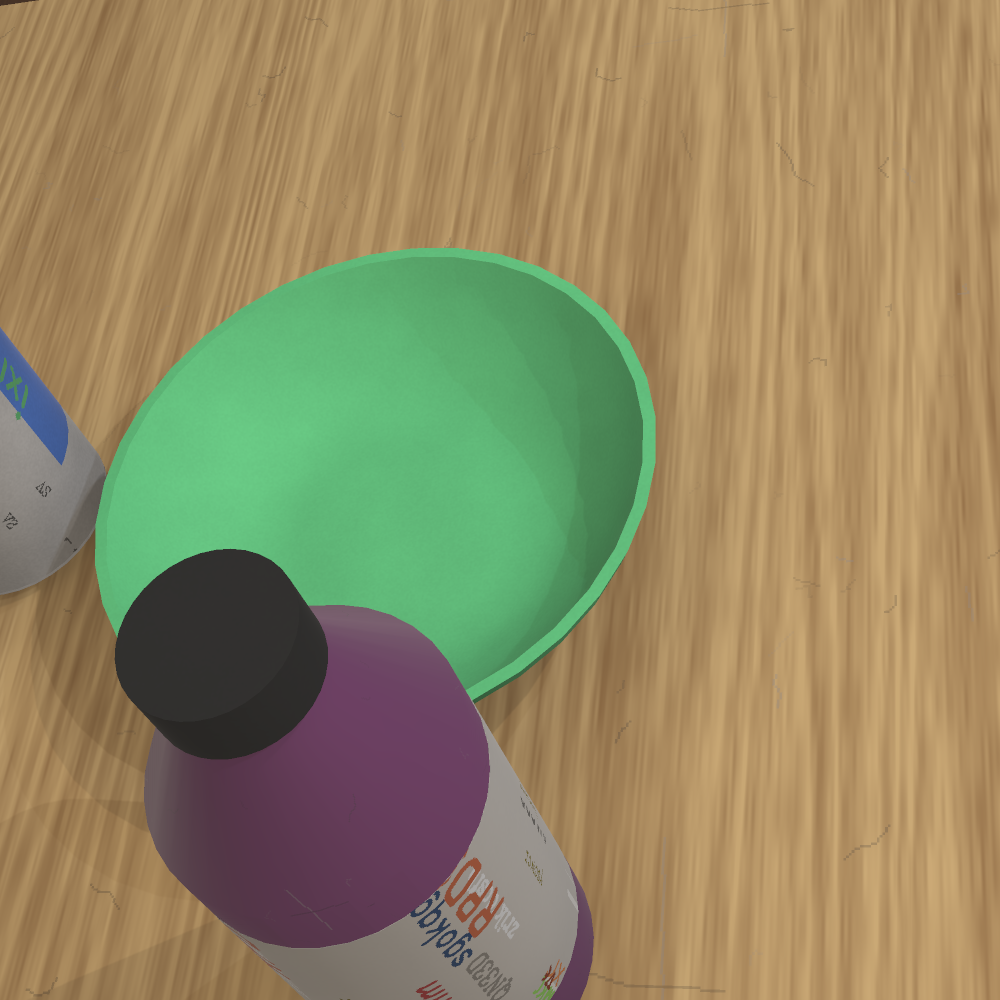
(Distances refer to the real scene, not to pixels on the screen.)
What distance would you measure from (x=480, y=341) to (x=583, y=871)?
14.3 centimetres

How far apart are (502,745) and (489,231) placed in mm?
159

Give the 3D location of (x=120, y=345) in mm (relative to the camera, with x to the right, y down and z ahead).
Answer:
(-109, -44, 511)

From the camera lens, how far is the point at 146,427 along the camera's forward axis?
449 millimetres

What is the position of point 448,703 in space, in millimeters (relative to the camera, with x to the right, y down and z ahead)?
(-9, 34, 298)

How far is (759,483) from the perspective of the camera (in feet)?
1.402

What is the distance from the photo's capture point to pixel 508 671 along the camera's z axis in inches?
14.96

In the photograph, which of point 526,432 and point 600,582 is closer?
point 600,582

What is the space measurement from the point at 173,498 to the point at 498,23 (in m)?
0.192

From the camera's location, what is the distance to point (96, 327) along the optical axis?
51.7 cm

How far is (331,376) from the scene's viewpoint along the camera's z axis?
467mm

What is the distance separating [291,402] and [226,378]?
0.018m

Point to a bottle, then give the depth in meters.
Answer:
(342, 796), 0.281 meters

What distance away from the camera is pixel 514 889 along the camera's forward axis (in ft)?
1.062

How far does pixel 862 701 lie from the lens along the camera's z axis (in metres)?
0.389

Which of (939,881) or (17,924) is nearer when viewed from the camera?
(939,881)

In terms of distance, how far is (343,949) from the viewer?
0.300 meters

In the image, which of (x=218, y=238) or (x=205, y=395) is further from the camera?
(x=218, y=238)
